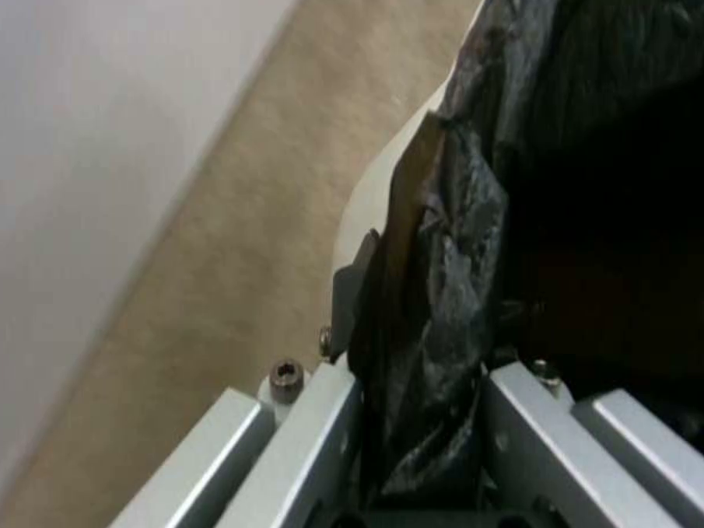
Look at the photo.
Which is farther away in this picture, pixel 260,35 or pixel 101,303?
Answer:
pixel 260,35
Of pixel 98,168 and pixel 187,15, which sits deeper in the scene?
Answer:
pixel 187,15
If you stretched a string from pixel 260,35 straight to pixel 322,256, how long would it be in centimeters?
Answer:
27.3
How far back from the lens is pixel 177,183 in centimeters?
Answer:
44.2
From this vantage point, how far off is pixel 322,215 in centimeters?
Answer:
53.4
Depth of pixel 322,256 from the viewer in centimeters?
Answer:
50.3
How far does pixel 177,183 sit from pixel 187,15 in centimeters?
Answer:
14.1
